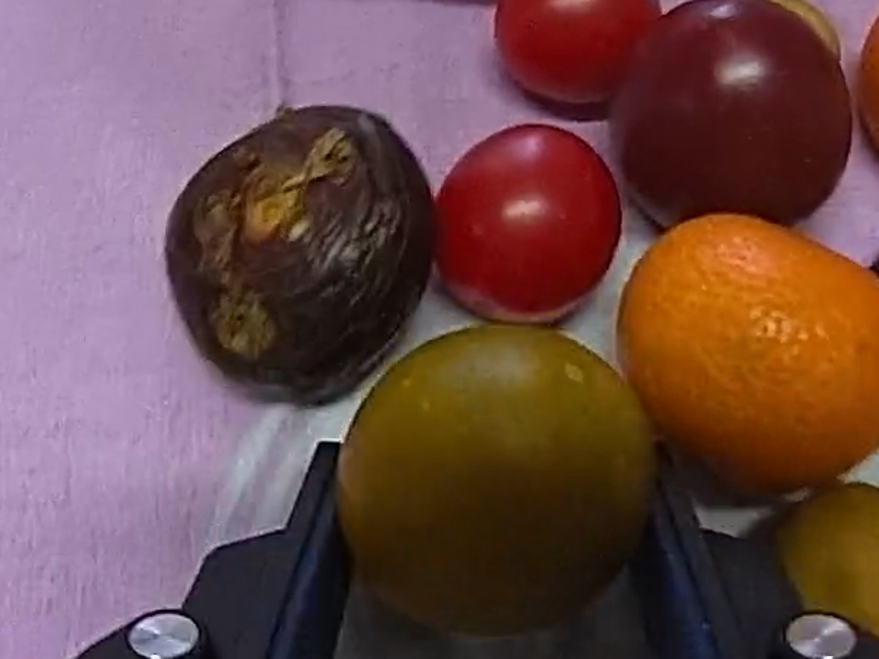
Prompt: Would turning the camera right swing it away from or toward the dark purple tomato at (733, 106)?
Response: Toward.

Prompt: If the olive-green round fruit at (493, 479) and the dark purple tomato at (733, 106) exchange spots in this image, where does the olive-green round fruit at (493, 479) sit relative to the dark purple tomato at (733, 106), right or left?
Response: Right.

